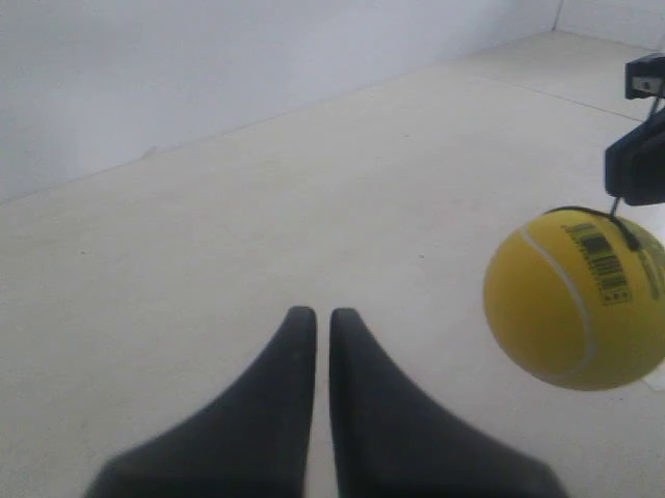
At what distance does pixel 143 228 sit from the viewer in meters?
0.507

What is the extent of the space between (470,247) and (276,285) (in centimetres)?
18.2

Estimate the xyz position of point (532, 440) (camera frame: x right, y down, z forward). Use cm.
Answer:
(12.3, 13.1, 31.5)

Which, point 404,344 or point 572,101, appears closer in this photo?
point 404,344

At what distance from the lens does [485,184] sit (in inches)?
22.37

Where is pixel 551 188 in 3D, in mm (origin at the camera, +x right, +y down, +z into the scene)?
(239, -41, 558)

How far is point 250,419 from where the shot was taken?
0.069 m

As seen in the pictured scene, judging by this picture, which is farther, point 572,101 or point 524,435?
point 572,101

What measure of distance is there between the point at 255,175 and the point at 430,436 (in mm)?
543

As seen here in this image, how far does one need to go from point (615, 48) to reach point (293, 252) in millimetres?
849

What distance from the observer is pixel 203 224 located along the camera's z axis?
20.17 inches

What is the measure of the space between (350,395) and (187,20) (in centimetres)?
56.9

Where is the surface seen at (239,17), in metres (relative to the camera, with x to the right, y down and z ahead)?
(-0.107, -0.246, 0.605)

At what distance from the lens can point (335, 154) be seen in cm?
63.6

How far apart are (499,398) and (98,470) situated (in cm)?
25.2

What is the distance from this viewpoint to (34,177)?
0.540 metres

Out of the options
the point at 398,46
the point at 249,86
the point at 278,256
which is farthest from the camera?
the point at 398,46

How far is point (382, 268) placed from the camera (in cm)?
45.1

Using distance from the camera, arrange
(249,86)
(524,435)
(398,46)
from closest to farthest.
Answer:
1. (524,435)
2. (249,86)
3. (398,46)

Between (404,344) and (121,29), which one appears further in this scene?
(121,29)

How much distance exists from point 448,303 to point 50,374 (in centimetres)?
29.9

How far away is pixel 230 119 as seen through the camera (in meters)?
0.666

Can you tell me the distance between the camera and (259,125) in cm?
71.2
